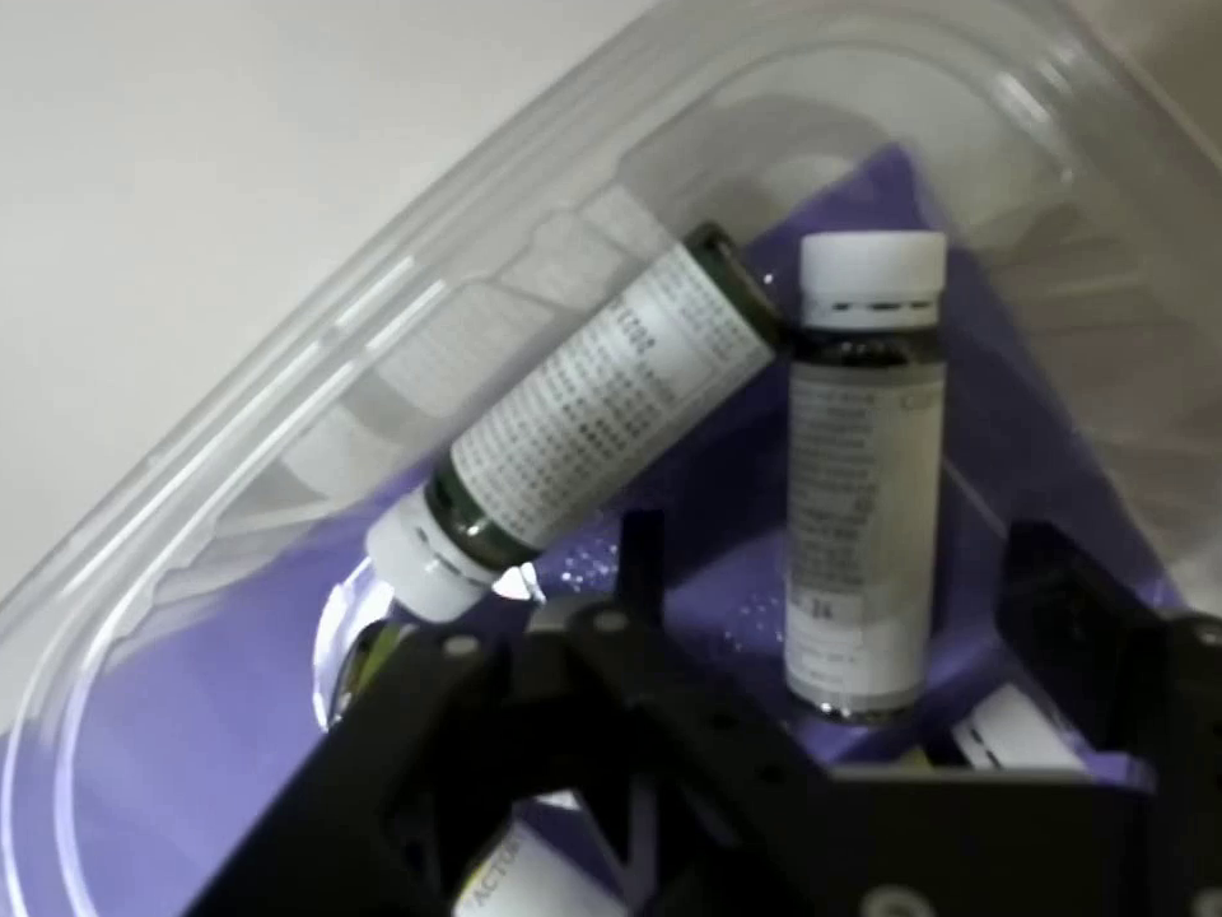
* **the vial at <871, 367> width across:** 2.4 cm.
* **the vial at <871, 367> distance to camera:** 14.5 cm.
* **the vial at <871, 367> estimated length:** 8.2 cm.
